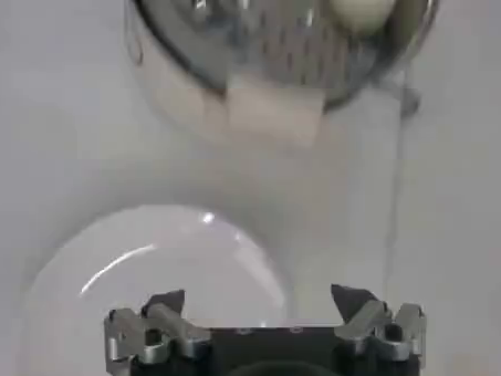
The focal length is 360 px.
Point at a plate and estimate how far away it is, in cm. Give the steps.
Position in the image: (156, 249)
Opposite edges: (18, 358), (253, 242)
Span in pixels = √((253 - 18)² + (358 - 242)²) = 262 px
Physical span ≈ 28.8 cm
Distance = focal length × physical span / span in pixels = 360 × 28.8 / 262 = 39.6 cm
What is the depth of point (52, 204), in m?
0.41
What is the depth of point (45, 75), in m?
0.42
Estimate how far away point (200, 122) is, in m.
0.45
